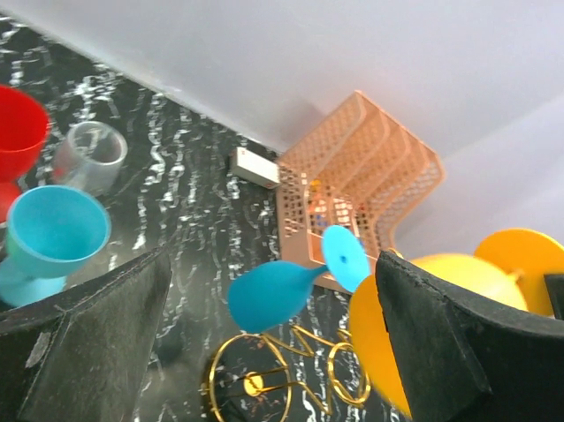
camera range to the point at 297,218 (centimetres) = 75.1
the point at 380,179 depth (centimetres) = 81.0
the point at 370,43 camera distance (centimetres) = 72.4
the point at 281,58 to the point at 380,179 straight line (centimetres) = 34.8
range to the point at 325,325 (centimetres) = 73.9
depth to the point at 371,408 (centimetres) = 71.4
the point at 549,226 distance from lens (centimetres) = 78.0
